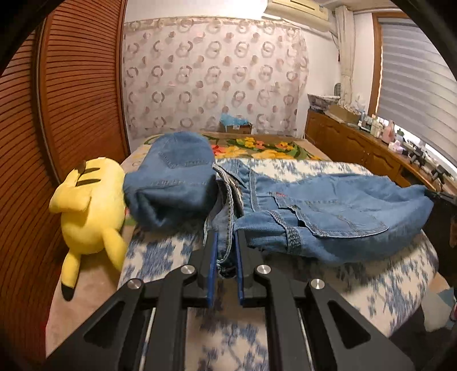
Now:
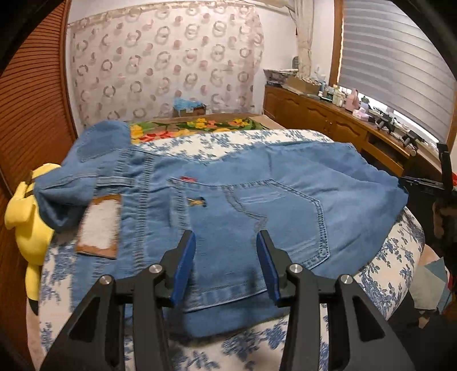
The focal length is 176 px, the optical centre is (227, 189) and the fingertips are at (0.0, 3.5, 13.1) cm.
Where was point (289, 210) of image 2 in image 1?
[352, 219]
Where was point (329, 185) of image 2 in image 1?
[374, 207]
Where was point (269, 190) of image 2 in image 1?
[337, 206]
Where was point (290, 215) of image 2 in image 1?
[353, 222]
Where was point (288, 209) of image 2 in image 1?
[351, 218]
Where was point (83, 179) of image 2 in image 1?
[187, 186]
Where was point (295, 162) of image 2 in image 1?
[349, 190]
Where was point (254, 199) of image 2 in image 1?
[328, 210]
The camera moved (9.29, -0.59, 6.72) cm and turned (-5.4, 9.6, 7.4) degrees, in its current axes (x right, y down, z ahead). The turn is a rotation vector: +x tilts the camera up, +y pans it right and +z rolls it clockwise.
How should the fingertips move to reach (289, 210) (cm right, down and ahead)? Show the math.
In image 1: (352, 219)
Lens distortion: too large to triangulate
Depth by eye ≈ 18.9 cm
Right of the camera ≈ 7.1 cm
Down from the camera ≈ 2.4 cm
From the fingertips = (right, down, depth) - fingertips = (7.1, 2.4, 18.9) - (0.0, 3.5, 13.1) = (7.1, -1.1, 5.8) cm
Between the fingers? no
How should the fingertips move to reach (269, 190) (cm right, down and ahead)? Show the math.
In image 1: (337, 206)
Lens distortion: too large to triangulate
Depth by eye ≈ 21.7 cm
Right of the camera = (x - centre x) × depth / focal length = (269 - 227) × 21.7 / 176 = 5.2 cm
Down from the camera = (y - centre y) × depth / focal length = (190 - 189) × 21.7 / 176 = 0.1 cm
From the fingertips = (right, down, depth) - fingertips = (5.2, 0.1, 21.7) - (0.0, 3.5, 13.1) = (5.2, -3.4, 8.6) cm
Between the fingers? no
